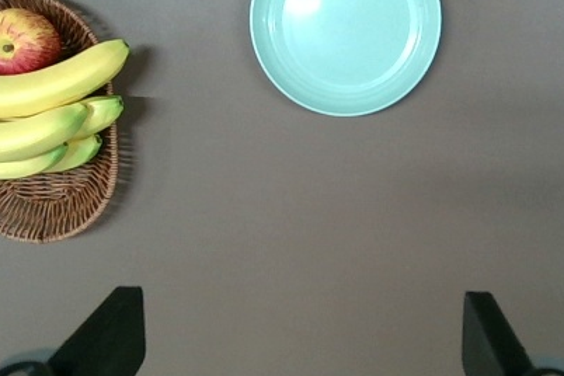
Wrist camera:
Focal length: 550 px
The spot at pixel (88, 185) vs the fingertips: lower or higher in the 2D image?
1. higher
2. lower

1

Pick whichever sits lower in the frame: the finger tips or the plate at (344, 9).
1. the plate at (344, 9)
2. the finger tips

2

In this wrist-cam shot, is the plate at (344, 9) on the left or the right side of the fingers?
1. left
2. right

2

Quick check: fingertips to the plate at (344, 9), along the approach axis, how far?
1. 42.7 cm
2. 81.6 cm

1

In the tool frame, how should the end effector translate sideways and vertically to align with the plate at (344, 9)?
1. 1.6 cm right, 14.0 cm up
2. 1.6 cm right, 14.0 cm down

1

